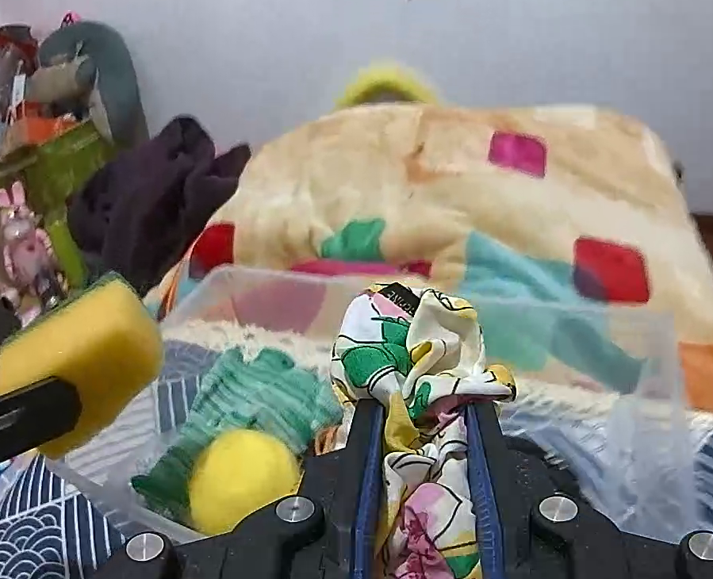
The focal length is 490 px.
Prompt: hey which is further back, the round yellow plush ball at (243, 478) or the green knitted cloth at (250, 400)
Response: The green knitted cloth.

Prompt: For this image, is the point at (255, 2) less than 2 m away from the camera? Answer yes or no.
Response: Yes.

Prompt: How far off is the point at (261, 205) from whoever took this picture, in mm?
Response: Roughly 689 mm.

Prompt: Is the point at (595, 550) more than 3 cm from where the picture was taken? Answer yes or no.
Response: Yes.

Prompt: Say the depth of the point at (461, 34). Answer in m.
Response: Roughly 1.28 m.

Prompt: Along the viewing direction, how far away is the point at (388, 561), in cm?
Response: Roughly 9 cm.

